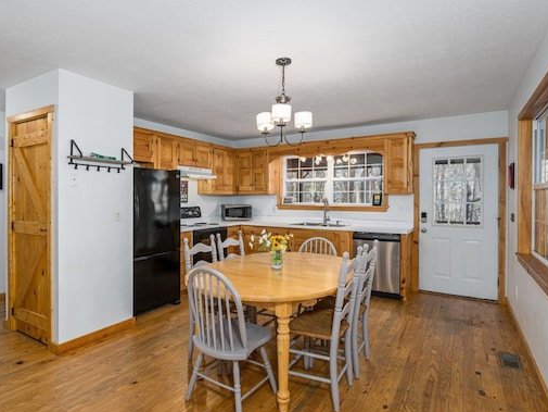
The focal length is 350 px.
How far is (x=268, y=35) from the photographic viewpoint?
91.3 inches

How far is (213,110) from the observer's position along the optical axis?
4238 millimetres

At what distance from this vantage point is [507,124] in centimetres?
441

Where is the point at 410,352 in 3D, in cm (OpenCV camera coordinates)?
(114, 123, 303)

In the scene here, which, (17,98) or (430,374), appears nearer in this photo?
(430,374)

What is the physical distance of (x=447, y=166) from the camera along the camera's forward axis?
480cm

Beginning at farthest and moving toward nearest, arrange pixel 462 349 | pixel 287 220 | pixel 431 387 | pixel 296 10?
pixel 287 220, pixel 462 349, pixel 431 387, pixel 296 10

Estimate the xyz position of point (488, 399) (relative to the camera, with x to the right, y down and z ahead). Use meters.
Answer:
(1.38, 1.25, 2.35)

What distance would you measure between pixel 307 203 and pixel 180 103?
2729mm

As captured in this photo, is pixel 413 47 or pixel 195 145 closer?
pixel 413 47

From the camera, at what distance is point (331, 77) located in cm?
315

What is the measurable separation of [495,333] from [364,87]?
2667 millimetres

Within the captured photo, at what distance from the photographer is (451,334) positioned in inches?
136

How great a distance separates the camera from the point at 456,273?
474 cm

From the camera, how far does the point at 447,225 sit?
15.7 feet

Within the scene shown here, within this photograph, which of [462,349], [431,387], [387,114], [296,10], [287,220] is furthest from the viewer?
[287,220]

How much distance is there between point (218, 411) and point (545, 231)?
281 cm

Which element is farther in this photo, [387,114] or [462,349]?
[387,114]

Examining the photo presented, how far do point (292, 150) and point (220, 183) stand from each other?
4.19ft

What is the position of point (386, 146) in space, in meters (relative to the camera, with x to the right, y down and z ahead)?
(1.51, -0.80, 4.86)

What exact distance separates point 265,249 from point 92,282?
1.65 m

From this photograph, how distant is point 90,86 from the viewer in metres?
3.14

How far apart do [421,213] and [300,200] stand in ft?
6.23
